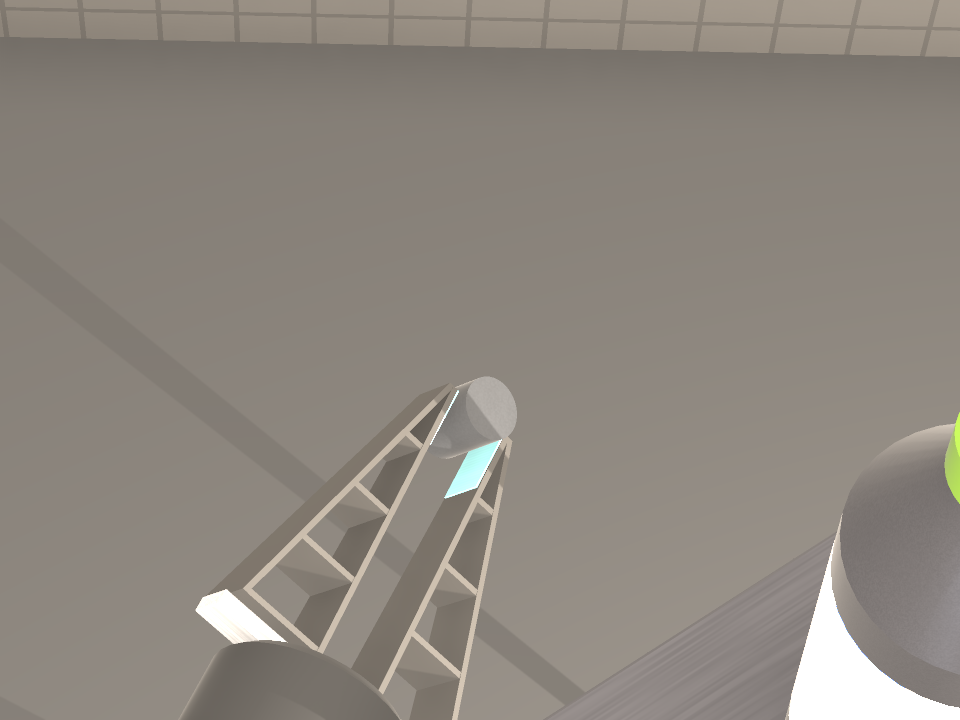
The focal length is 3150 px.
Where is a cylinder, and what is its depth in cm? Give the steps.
Location: (475, 418)
Edge pixels: (440, 427), (513, 400)
Apparent span = √((513 - 440)² + (427 - 400)²) = 78 px
True span ≈ 2.5 cm
Depth = focal length × true span / apparent span = 3150 × 2.5 / 78 = 101.0 cm
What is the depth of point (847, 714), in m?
0.735
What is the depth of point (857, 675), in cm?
71.9
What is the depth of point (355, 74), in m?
1.229
